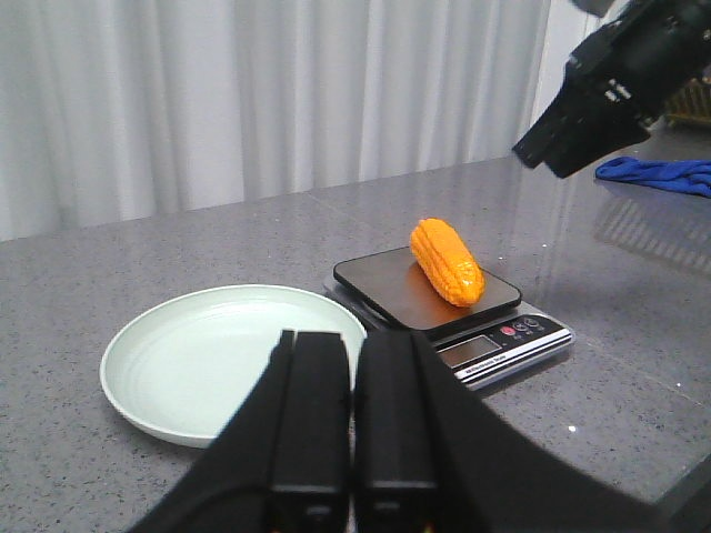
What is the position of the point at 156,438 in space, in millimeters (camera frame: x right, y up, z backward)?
(-134, -131, -367)

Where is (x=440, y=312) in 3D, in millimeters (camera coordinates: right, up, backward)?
(71, -60, -462)

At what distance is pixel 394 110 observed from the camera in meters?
0.958

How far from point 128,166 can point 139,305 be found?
258mm

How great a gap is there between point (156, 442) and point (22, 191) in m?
0.443

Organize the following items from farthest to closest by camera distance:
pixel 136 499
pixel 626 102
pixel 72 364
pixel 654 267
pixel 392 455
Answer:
pixel 654 267 → pixel 72 364 → pixel 626 102 → pixel 136 499 → pixel 392 455

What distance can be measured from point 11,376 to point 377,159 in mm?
665

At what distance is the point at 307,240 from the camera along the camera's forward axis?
697 mm

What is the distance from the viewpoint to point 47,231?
697 mm

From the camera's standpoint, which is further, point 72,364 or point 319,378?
point 72,364

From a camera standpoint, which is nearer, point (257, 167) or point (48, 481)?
point (48, 481)

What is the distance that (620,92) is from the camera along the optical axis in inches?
15.09

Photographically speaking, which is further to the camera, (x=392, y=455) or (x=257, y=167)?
(x=257, y=167)

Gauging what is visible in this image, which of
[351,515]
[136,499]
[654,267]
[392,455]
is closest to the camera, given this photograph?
[392,455]

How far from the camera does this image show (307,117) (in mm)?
842

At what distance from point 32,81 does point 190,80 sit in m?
0.184

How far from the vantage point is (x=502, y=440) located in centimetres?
7.5

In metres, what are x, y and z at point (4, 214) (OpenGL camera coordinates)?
(-0.418, 0.032, -0.653)

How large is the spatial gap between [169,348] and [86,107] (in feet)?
1.278

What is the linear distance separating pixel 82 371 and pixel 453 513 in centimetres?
43.4

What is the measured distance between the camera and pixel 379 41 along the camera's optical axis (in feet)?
2.865

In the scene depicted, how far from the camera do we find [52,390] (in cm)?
41.0

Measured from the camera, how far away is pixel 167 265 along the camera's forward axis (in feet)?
2.011
